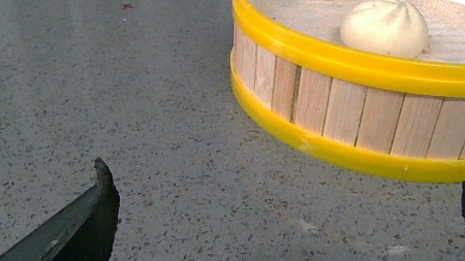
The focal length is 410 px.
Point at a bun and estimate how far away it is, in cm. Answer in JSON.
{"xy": [384, 26], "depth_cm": 26.3}
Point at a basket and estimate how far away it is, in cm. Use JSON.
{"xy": [405, 116], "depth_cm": 19.9}
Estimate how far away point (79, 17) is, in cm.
39.9
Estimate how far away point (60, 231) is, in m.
0.076
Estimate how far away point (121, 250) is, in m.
0.171
